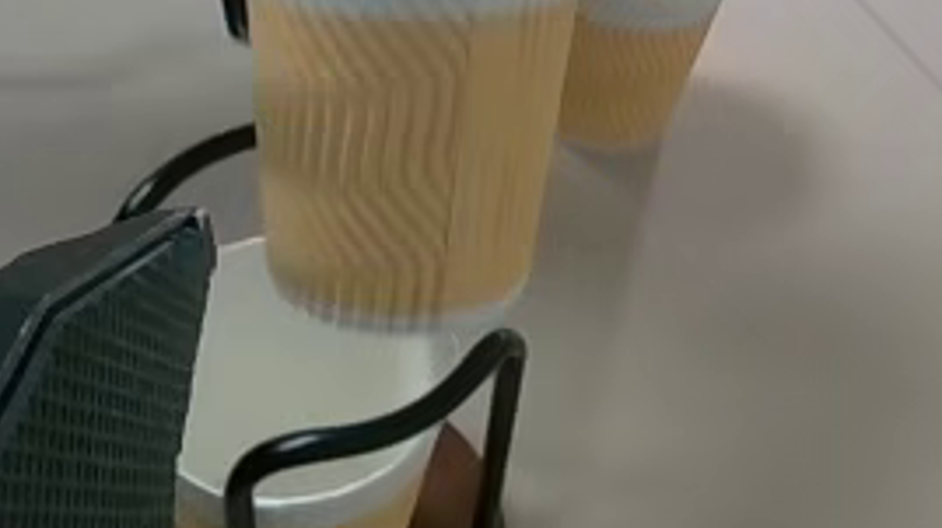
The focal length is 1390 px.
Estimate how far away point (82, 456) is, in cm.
7.7
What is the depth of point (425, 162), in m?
0.261
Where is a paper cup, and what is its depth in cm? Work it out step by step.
Pixel: (414, 8)
Opposite edges: (257, 83), (558, 83)
Apparent size = 558 - 257 = 301 px
Actual size ~ 5.7 cm
Depth = focal length * actual size / apparent size = 1390 * 5.7 / 301 = 26.3 cm
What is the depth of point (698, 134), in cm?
51.8
